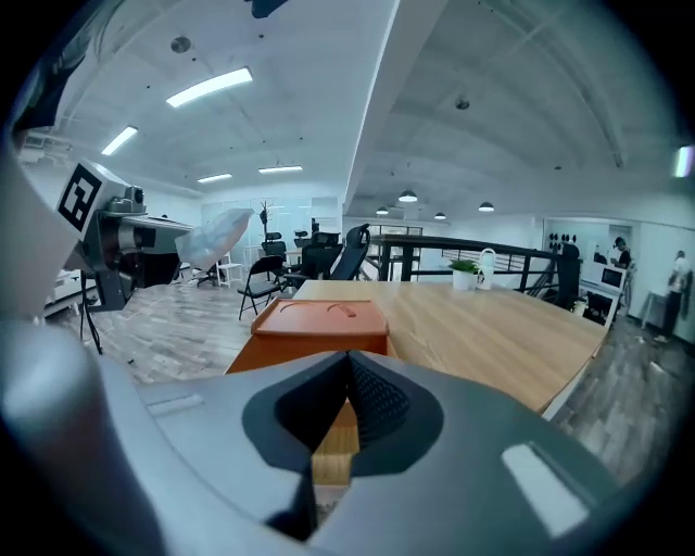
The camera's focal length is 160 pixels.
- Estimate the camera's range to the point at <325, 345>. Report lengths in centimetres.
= 27.2
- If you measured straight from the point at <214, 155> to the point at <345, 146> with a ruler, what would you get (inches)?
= 155.6
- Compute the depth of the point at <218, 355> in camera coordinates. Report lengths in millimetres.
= 1175
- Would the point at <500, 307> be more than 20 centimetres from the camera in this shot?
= yes
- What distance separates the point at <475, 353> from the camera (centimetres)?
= 29.3
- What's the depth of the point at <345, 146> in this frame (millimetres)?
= 3854
